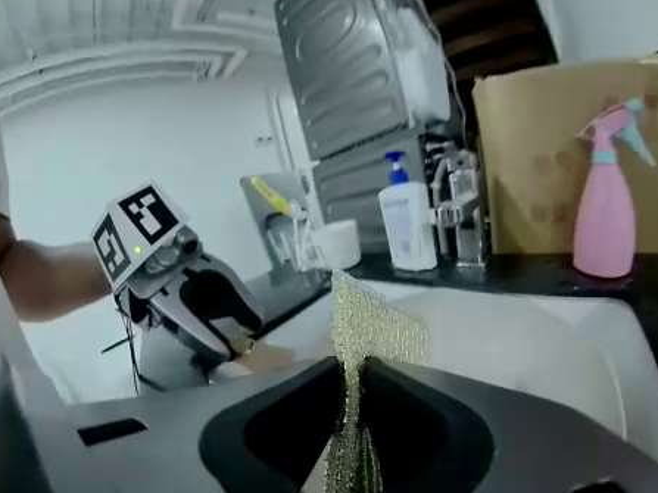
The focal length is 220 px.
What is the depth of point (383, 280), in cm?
39.4
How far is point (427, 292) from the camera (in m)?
0.332
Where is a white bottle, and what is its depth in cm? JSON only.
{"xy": [407, 208], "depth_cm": 34.6}
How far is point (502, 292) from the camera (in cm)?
26.7
